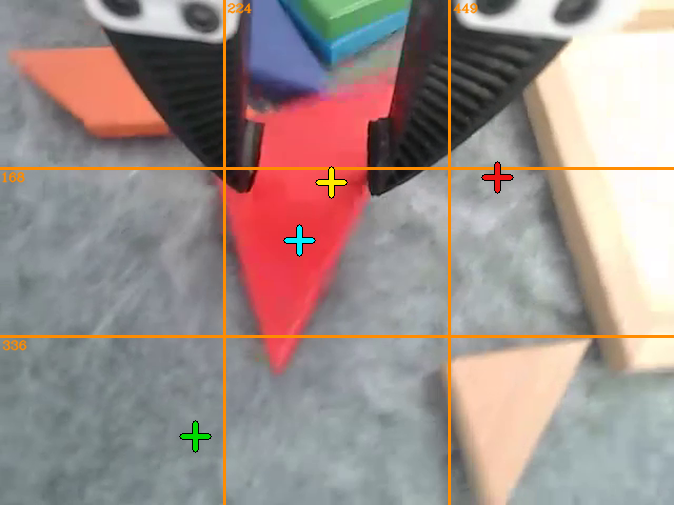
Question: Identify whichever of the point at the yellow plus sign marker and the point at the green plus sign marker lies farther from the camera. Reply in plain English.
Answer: Of the point at the yellow plus sign marker and the point at the green plus sign marker, the one sitting further away is the point at the yellow plus sign marker.

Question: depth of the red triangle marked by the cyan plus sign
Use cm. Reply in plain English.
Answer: In camera coordinates, the red triangle marked by the cyan plus sign has a depth of 13cm.

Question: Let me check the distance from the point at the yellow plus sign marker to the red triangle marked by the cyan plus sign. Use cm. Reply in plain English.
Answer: The estimated distance from the red triangle marked by the cyan plus sign to the point at the yellow plus sign marker is 2cm.

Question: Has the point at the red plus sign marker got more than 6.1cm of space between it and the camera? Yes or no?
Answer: Yes

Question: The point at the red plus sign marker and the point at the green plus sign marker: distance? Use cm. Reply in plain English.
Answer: The 3D distance between the point at the red plus sign marker and the point at the green plus sign marker comes to 11cm.

